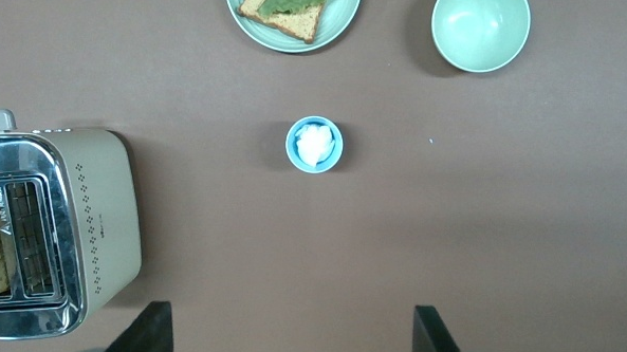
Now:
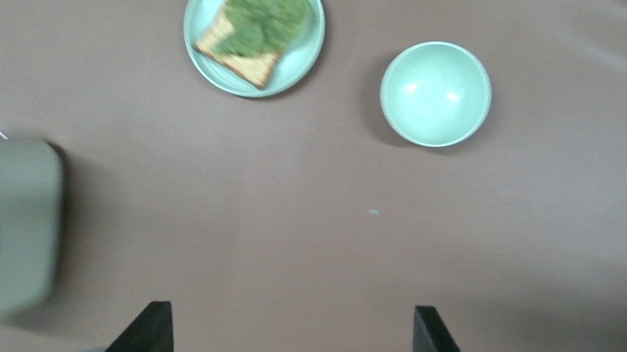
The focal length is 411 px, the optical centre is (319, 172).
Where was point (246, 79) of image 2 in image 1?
[295, 36]
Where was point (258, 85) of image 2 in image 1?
[307, 39]
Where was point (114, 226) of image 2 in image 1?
[190, 198]
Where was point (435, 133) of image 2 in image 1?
[482, 59]
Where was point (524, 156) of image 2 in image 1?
[561, 68]
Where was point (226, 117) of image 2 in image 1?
[280, 76]
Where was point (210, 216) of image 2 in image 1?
[281, 172]
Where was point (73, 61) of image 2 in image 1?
[113, 45]
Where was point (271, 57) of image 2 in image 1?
[316, 10]
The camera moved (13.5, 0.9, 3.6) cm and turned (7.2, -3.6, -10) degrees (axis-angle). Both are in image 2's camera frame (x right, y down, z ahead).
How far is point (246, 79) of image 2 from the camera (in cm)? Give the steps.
Match in image 1: (295, 36)
Lens distortion: small
With the camera's turn undone = (295, 36) rotated by (-7.2, 3.6, 10) degrees = (340, 91)
Disparity in x = 340 − 246 = 94 px
Pixels from centre = 340 − 319 = 21 px
Depth = (focal length × move right − pixels from centre × move ahead) / disparity = (411 × 13.5 − 21 × 3.6) / 94 = (5548.5 − 75.6) / 94 = 5472.9 / 94 = 58.2 cm
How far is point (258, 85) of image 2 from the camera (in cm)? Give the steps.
Match in image 1: (307, 39)
Lens distortion: small
With the camera's turn undone = (307, 39) rotated by (-7.2, 3.6, 10) degrees = (351, 96)
Disparity in x = 351 − 258 = 93 px
Pixels from centre = 351 − 319 = 32 px
Depth = (focal length × move right − pixels from centre × move ahead) / disparity = (411 × 13.5 − 32 × 3.6) / 93 = (5548.5 − 115.2) / 93 = 5433.3 / 93 = 58.4 cm
